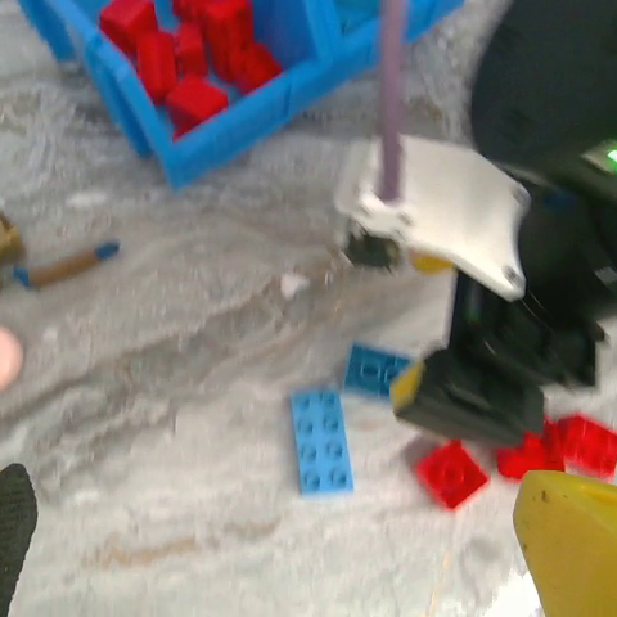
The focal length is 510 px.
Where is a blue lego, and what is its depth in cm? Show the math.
Position in the image: (325, 474)
Opposite edges: (316, 391), (327, 493)
Size in pixels = sqrt((327 - 316)^2 + (493 - 391)^2) = 103 px
Real size: about 6.3 cm
Distance from the camera = focal length * real size / size in pixels = 510 * 6.3 / 103 = 31.2 cm
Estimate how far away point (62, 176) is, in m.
0.413
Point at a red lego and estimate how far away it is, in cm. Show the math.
Position in the image: (449, 472)
Opposite edges: (433, 453), (468, 497)
Size in pixels = sqrt((468 - 433)^2 + (497 - 453)^2) = 56 px
Real size: about 3.2 cm
Distance from the camera = focal length * real size / size in pixels = 510 * 3.2 / 56 = 29.1 cm
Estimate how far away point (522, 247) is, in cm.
20.0
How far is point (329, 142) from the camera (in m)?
0.417
